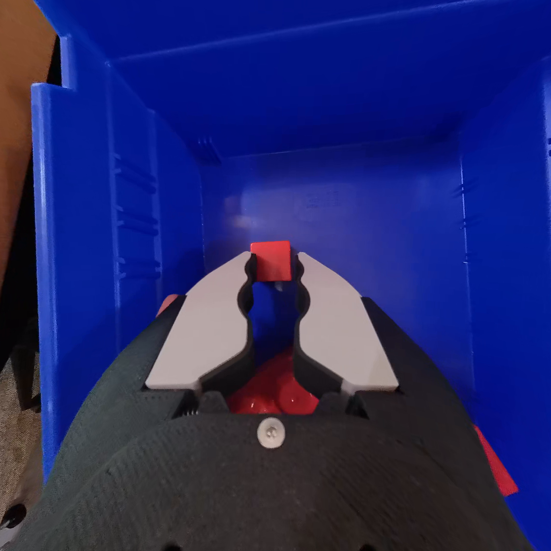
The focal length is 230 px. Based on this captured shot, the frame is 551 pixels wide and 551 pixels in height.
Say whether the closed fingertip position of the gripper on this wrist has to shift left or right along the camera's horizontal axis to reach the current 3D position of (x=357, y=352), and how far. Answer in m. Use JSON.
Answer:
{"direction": "right", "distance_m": 0.027}

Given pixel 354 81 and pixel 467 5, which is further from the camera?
pixel 354 81

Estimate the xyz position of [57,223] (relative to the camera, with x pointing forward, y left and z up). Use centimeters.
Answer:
(8.0, 7.5, 1.8)

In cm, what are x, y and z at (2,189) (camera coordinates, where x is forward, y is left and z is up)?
(13.9, 16.4, 5.2)

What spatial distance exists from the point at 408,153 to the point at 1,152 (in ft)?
0.83

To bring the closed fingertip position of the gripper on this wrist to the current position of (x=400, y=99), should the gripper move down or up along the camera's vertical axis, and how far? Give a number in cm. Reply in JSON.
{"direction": "up", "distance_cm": 8.8}

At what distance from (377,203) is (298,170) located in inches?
2.39

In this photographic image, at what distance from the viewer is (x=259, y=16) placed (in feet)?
0.29

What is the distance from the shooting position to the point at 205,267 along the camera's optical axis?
6.87 inches

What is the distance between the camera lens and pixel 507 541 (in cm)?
4.0

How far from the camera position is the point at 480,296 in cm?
14.6

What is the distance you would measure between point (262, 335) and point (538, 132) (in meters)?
0.18

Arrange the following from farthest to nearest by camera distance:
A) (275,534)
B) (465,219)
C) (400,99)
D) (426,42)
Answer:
(465,219)
(400,99)
(426,42)
(275,534)

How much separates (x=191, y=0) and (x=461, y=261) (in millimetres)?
194

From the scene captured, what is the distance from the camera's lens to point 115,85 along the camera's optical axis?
10.5 centimetres

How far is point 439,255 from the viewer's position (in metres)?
0.16

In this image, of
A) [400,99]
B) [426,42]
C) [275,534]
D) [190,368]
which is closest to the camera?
[275,534]

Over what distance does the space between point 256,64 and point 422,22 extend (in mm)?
69

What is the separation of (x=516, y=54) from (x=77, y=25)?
18.5 centimetres

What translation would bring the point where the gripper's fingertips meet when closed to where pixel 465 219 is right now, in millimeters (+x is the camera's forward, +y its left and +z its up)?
(11, -129, 28)

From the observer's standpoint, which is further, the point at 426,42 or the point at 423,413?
the point at 426,42

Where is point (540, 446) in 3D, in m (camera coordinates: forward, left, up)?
(0.116, -0.133, -0.085)

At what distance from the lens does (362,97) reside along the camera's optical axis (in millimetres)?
126

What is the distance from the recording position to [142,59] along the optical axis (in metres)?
0.10

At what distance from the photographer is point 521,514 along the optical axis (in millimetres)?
126

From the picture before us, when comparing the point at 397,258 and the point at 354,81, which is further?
the point at 397,258

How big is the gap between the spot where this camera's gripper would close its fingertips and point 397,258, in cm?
8.8
